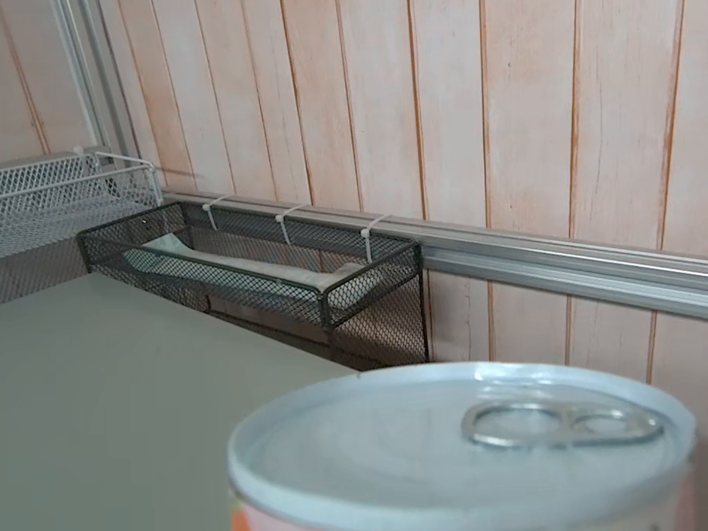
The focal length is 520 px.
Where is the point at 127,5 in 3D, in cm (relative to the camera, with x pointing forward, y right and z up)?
(64.2, -23.8, 27.0)

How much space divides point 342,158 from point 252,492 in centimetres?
46.9

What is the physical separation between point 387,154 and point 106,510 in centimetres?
33.1

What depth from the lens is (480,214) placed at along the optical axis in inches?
17.07

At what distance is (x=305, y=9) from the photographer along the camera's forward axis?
0.488 meters

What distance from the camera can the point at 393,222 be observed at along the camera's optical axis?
0.458m

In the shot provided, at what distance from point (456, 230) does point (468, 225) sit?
16mm

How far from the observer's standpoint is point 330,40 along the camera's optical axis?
1.577 ft

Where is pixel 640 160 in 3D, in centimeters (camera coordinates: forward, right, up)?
(33.1, 20.2, 7.0)

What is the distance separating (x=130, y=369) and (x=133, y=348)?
1.14 inches

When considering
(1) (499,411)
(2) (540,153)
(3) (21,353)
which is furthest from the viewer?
(3) (21,353)

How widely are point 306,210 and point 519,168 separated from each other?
0.721 ft

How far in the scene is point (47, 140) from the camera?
67.6 centimetres

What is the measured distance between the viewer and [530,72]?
36.8cm

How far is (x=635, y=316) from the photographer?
0.364 metres

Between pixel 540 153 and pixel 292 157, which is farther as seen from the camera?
pixel 292 157

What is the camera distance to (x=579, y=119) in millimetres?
353

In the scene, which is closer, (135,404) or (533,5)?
(135,404)

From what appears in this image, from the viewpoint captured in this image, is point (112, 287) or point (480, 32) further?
point (112, 287)

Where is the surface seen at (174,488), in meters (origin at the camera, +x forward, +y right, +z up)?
(0.254, -0.076, -0.094)

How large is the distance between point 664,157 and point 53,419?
40.1 centimetres

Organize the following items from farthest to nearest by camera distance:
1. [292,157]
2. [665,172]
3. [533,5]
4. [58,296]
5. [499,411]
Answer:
1. [292,157]
2. [58,296]
3. [533,5]
4. [665,172]
5. [499,411]

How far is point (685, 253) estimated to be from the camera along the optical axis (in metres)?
0.327
